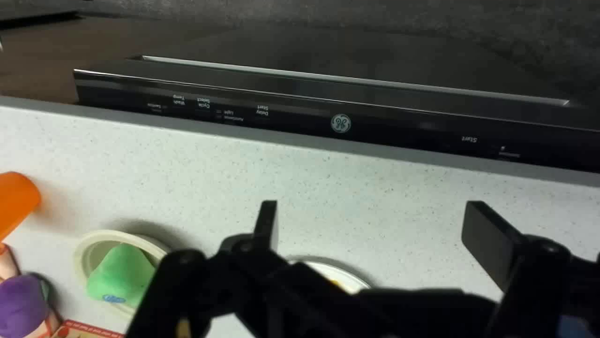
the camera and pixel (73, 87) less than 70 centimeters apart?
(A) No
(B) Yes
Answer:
B
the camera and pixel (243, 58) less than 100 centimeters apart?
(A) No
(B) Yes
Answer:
B
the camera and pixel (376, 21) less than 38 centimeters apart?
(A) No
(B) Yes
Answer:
A
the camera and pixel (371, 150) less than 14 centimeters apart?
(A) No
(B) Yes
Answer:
A
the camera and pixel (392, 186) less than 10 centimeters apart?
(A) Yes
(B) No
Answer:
B
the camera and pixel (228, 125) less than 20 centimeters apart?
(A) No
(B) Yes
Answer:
A
